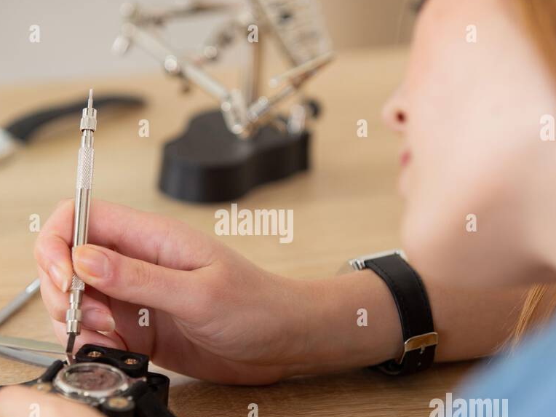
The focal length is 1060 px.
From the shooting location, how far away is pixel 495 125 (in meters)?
0.58

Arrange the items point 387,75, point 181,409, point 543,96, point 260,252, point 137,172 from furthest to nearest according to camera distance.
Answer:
point 387,75 > point 137,172 > point 260,252 > point 181,409 > point 543,96

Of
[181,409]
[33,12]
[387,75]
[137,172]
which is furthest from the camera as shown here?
[33,12]

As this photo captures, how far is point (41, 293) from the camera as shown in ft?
2.74

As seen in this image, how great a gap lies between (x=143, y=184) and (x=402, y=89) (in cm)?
65

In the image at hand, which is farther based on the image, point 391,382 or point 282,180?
point 282,180

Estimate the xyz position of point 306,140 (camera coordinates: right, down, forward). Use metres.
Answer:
(0.04, -0.09, 1.35)

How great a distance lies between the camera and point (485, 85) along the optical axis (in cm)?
59

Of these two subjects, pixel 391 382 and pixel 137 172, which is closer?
pixel 391 382

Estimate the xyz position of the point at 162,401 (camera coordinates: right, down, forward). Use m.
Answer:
(-0.08, 0.14, 0.76)

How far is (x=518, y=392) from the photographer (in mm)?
494

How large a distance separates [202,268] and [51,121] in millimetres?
648

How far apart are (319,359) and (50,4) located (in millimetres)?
3548

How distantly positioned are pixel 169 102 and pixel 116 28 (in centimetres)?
258

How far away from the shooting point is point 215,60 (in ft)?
4.38

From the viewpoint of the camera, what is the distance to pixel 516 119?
0.57m

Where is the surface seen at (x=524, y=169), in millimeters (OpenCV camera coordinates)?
(135, -21, 584)

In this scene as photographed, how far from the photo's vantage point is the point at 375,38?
3.85 m

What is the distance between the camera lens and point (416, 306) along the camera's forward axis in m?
0.89

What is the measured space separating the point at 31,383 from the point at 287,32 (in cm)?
66

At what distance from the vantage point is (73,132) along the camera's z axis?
1405 mm

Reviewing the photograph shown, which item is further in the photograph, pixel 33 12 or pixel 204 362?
pixel 33 12

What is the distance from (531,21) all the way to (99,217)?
0.41 m
